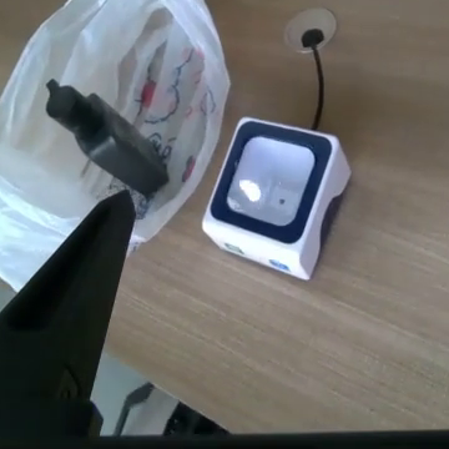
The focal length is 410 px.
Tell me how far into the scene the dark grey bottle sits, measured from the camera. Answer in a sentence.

I'd say 0.370 m.

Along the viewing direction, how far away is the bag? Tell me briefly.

Somewhere near 0.500 m.

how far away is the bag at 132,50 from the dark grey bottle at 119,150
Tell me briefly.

Looks like 0.198 m.

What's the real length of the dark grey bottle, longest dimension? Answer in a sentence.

I'd guess 0.140 m.

